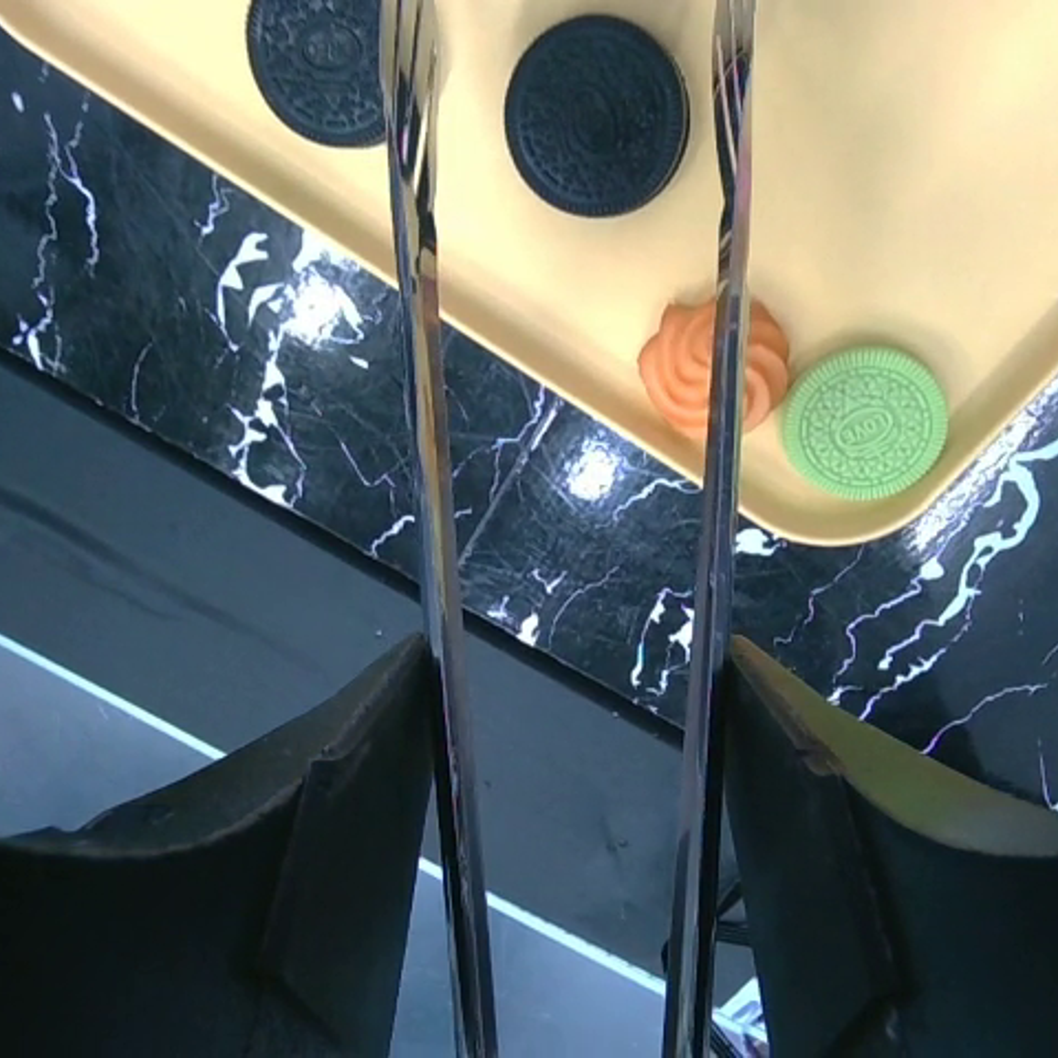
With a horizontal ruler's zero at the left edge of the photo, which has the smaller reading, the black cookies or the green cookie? The black cookies
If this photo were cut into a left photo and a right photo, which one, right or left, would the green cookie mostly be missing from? Left
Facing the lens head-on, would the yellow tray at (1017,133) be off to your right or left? Left
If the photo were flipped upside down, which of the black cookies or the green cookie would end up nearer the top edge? The green cookie
